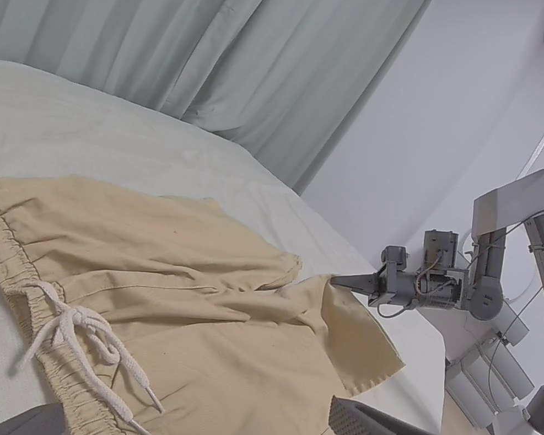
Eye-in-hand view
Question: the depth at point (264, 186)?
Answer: Somewhere near 1.081 m.

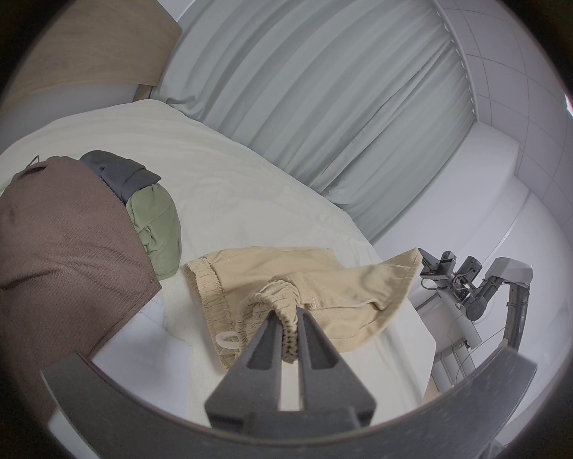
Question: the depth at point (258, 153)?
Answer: Somewhere near 1.034 m.

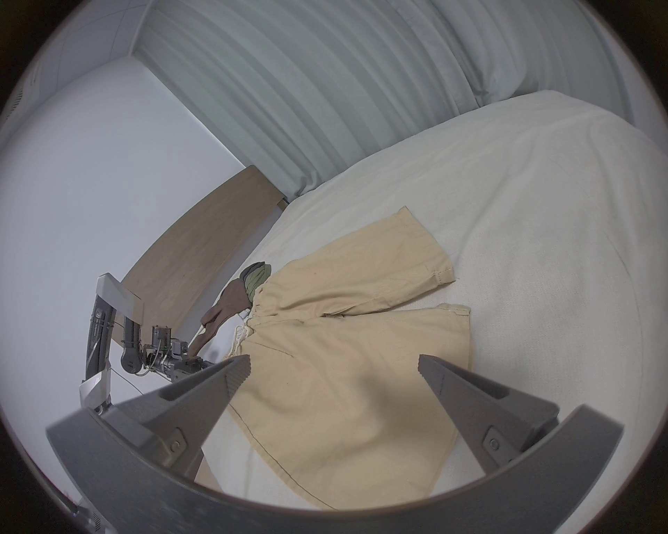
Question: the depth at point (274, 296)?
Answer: Somewhere near 0.401 m.

